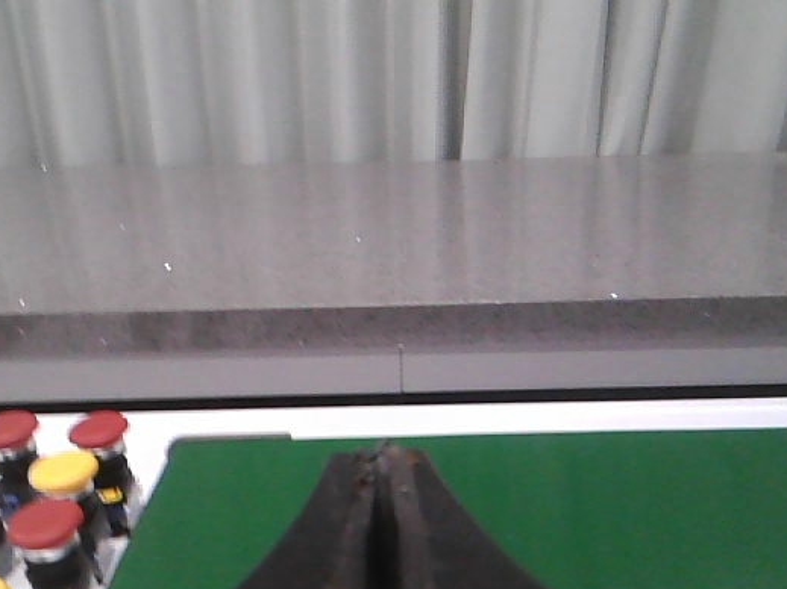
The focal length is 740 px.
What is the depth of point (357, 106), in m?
1.15
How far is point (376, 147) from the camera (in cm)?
120.3
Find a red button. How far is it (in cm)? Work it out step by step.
Location: (44, 523)
Edges: (9, 524), (81, 524)
Span in the image = 81 - 9 = 72 px
Real span ≈ 3.7 cm
Depth = focal length × real span / span in the image = 740 × 3.7 / 72 = 38.0 cm
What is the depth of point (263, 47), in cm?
111.9
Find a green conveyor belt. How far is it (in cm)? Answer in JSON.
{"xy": [620, 518], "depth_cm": 38.8}
